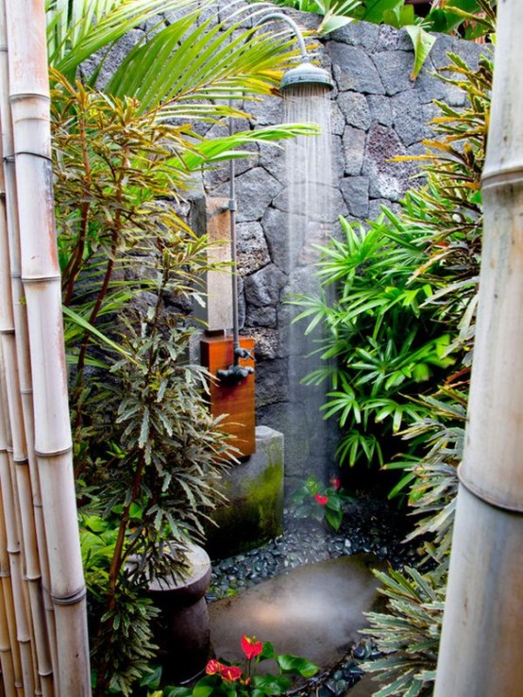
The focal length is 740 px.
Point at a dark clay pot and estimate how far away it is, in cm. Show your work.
Location: (183, 620)
Edges: (177, 682), (193, 545)
Apparent size = √((193 - 177)² + (682 - 545)²) = 138 px
True size ≈ 43.5 cm
Distance = focal length × true size / apparent size = 740 × 43.5 / 138 = 233.3 cm
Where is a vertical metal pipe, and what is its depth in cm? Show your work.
Location: (232, 251)
Edges: (230, 104), (236, 364)
Apparent size = √((236 - 230)² + (364 - 104)²) = 260 px
True size ≈ 99.1 cm
Distance = focal length × true size / apparent size = 740 × 99.1 / 260 = 282.1 cm
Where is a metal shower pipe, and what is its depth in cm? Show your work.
Location: (286, 80)
Edges: (221, 377), (295, 24)
Apparent size = √((295 - 221)² + (377 - 24)²) = 361 px
True size ≈ 122.4 cm
Distance = focal length × true size / apparent size = 740 × 122.4 / 361 = 250.9 cm
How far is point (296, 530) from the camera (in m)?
3.257
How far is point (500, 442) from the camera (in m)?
1.220
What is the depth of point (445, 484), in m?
1.653
